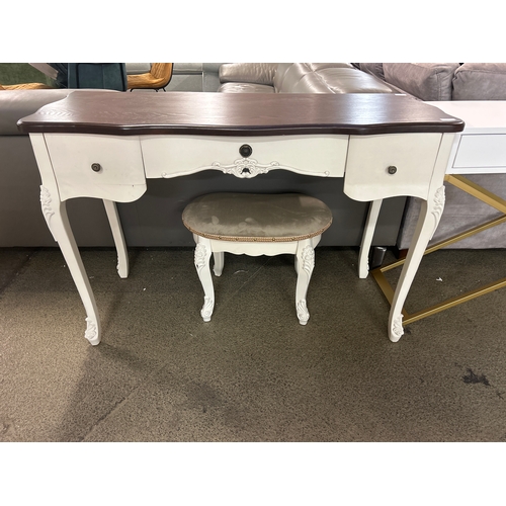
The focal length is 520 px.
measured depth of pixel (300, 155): 147.3 centimetres.
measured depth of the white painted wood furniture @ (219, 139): 144.6 centimetres.
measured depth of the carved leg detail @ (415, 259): 167.4 centimetres.
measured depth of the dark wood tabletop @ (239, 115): 148.3 centimetres.
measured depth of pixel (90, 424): 156.0 centimetres.
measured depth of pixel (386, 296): 201.5 centimetres.
